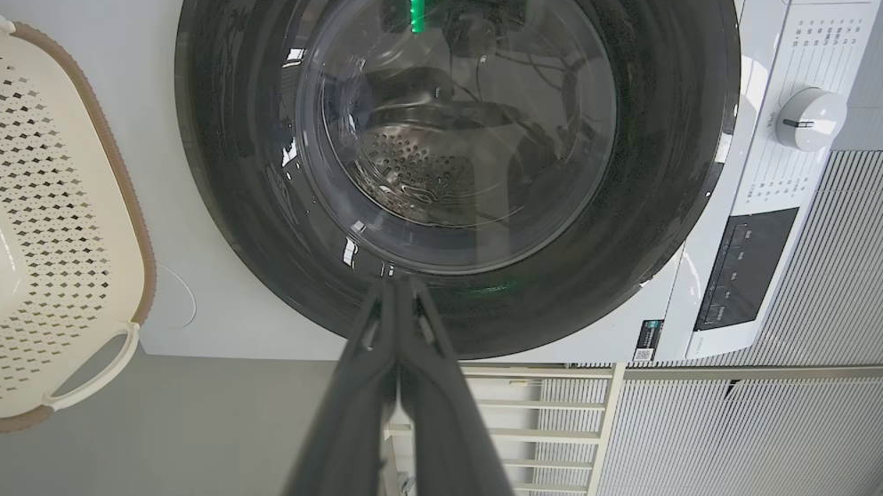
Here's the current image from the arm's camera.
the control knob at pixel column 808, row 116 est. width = 5 cm
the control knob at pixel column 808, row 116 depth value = 33 cm
